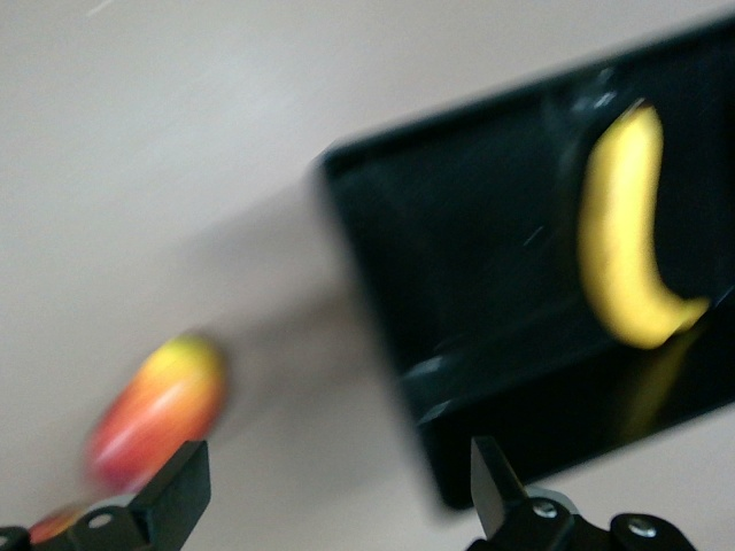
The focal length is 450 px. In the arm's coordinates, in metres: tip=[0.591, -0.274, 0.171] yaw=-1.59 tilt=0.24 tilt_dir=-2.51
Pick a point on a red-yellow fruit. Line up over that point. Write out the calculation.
Red-yellow fruit: pixel (169, 406)
Where the gripper would land: (322, 299)
Offset right in the image ≈ -0.104 m
Offset up in the image ≈ -0.051 m
Image right, in the arm's axes = (cos(yaw), sin(yaw)) = (cos(-1.59), sin(-1.59)) = (-0.019, -1.000)
Image up, in the arm's axes = (-sin(yaw), cos(yaw)) = (1.000, -0.019)
Move = offset right * image right + offset up * image up = -0.104 * (-0.019, -1.000) + (-0.051) * (1.000, -0.019) = (-0.049, 0.105) m
Goal = tip + move = (0.591, -0.274) + (-0.049, 0.105) = (0.542, -0.169) m
Distance to move = sqrt((-0.049)^2 + 0.105^2) = 0.116 m
Lined up before moving (within 0.02 m)? 0.116 >= 0.02, so no
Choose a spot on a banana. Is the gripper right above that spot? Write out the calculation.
Banana: pixel (634, 304)
Where the gripper would land: (322, 299)
Offset right in the image ≈ 0.227 m
Offset up in the image ≈ -0.007 m
Image right, in the arm's axes = (cos(yaw), sin(yaw)) = (cos(-1.59), sin(-1.59)) = (-0.019, -1.000)
Image up, in the arm's axes = (-sin(yaw), cos(yaw)) = (1.000, -0.019)
Move = offset right * image right + offset up * image up = 0.227 * (-0.019, -1.000) + (-0.007) * (1.000, -0.019) = (-0.011, -0.227) m
Goal = tip + move = (0.591, -0.274) + (-0.011, -0.227) = (0.580, -0.501) m
Distance to move = sqrt((-0.011)^2 + (-0.227)^2) = 0.227 m
Lined up (within 0.02 m)? 0.227 >= 0.02, so no
